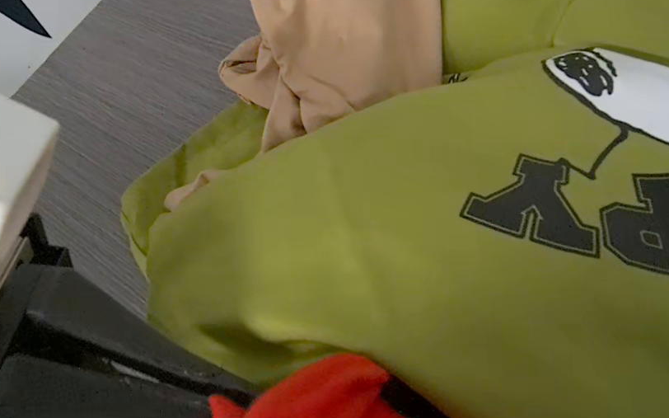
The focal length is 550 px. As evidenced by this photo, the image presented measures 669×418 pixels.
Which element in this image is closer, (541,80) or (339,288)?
(339,288)

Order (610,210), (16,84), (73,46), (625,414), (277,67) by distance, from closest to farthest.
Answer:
(625,414) < (610,210) < (277,67) < (73,46) < (16,84)

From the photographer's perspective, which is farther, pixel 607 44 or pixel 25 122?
pixel 607 44

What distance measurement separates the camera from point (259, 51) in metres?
0.403

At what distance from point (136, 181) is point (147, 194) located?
1.7 centimetres

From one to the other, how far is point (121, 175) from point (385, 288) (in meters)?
0.318

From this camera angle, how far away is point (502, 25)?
0.348 meters

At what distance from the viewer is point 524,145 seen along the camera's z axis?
0.232m

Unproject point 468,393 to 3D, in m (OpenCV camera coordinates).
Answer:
(0.043, 0.058, 0.202)

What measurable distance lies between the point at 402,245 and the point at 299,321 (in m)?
0.047

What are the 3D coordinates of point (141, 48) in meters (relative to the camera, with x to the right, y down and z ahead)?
(-0.200, -0.154, 0.534)

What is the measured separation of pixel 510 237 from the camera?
0.706ft

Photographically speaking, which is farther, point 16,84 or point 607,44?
point 16,84

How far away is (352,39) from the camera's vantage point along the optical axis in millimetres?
345

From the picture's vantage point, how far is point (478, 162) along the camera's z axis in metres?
0.229

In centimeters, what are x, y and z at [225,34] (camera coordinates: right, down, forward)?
(-10.7, -15.6, 50.7)

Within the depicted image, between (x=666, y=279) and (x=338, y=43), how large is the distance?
215 mm

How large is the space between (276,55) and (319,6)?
41 millimetres

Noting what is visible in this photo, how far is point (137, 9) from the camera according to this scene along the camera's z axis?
562 mm

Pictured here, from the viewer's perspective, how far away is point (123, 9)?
0.570 metres

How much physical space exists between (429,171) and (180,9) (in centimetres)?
41.1

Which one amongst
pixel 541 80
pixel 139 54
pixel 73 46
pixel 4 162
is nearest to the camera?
pixel 4 162

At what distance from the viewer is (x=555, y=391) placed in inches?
7.81
